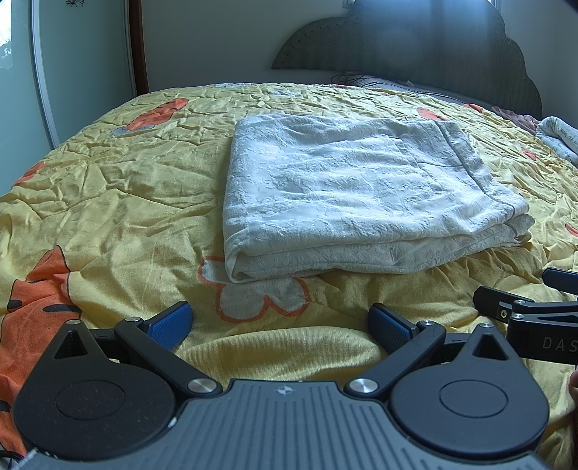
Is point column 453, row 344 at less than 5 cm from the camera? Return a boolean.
False
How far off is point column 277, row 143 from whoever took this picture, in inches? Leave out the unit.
10.5
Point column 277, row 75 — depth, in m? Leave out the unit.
1.342
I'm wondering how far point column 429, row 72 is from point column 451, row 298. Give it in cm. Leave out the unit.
169.4
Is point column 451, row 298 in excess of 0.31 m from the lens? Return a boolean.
False
